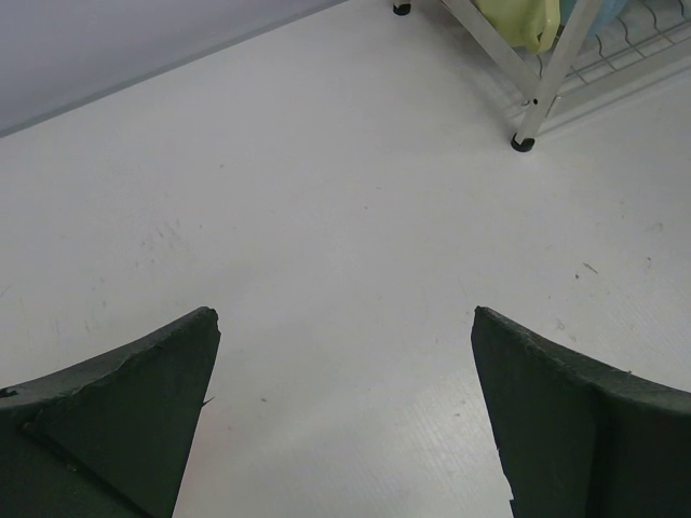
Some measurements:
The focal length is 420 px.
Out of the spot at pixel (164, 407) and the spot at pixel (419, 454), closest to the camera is the spot at pixel (164, 407).
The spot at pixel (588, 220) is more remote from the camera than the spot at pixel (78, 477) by 34.5 centimeters.
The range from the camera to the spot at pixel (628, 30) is 51.8 centimeters.
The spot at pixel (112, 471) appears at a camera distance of 8.2 centimeters.
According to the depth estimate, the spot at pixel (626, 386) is 7.7 centimeters from the camera.
